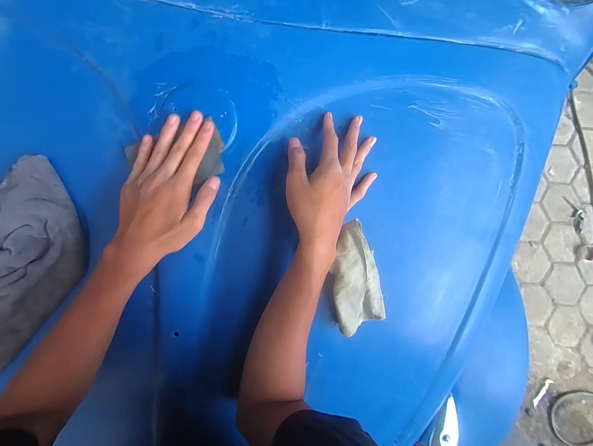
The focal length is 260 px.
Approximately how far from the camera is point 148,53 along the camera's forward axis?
324mm

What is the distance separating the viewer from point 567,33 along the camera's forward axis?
39.5cm

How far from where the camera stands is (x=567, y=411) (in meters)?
1.161

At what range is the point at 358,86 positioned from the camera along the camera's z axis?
0.350 meters

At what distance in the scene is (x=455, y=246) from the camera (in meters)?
0.401

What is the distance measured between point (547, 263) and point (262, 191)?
1512 millimetres

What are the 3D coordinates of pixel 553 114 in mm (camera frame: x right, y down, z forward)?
(416, -174, 428)

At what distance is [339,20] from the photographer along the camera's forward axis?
0.341 meters

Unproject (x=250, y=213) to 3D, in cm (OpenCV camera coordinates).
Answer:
(-6.1, -1.3, 35.3)

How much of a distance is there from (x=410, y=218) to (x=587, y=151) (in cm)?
162.7

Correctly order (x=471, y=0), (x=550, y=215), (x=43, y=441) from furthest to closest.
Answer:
(x=550, y=215)
(x=471, y=0)
(x=43, y=441)

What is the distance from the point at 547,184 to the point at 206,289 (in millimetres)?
1685

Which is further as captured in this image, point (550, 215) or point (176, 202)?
point (550, 215)

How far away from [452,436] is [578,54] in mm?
712

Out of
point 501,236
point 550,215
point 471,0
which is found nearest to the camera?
point 471,0

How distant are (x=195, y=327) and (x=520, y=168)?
1.772ft

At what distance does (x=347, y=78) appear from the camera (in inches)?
13.67

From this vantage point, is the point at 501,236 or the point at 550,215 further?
the point at 550,215

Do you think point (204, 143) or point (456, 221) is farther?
point (456, 221)

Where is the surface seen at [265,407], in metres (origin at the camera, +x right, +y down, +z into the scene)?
(-0.038, 0.222, 0.319)

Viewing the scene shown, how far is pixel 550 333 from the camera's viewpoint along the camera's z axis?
3.914 feet

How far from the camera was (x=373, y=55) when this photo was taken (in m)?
0.351

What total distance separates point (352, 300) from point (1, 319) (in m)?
0.469
